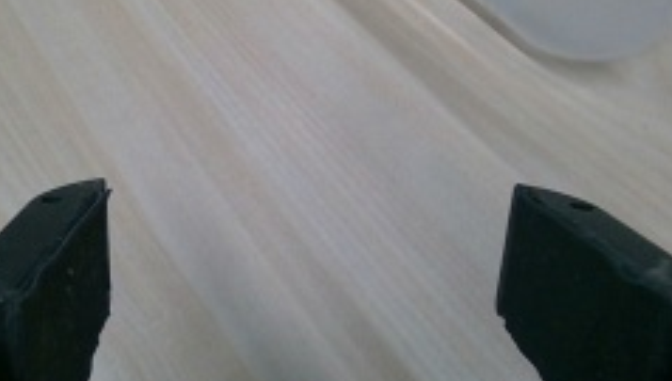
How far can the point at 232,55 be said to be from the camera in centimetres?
18.0

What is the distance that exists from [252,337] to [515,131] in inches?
3.45

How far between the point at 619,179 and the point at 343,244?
0.071 metres

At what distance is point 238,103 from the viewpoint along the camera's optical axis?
0.564ft

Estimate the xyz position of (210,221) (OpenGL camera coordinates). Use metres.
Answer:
(-0.032, -0.008, -0.154)

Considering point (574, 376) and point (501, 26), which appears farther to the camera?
point (501, 26)

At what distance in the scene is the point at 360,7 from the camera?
0.191m

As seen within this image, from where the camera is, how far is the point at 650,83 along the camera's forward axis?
0.180 meters

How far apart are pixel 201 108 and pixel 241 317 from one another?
6.2 centimetres

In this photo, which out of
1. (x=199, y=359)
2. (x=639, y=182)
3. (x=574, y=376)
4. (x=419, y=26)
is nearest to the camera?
(x=574, y=376)

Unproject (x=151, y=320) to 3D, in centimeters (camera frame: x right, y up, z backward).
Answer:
(-4.4, -3.1, -14.0)

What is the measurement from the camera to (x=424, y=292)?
147 millimetres

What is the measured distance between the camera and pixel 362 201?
0.158m

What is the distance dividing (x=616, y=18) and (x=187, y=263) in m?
0.118

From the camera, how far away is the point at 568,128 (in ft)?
0.562

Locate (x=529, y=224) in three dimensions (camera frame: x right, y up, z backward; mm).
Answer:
(28, -5, -96)

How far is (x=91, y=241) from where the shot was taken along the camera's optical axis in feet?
0.271

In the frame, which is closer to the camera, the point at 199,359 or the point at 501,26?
the point at 199,359

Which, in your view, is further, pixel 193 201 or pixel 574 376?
pixel 193 201

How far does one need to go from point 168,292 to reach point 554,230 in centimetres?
9.0

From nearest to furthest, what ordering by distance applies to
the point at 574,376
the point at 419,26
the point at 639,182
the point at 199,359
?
the point at 574,376 → the point at 199,359 → the point at 639,182 → the point at 419,26

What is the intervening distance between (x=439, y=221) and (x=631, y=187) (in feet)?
0.159

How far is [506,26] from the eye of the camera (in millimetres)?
181
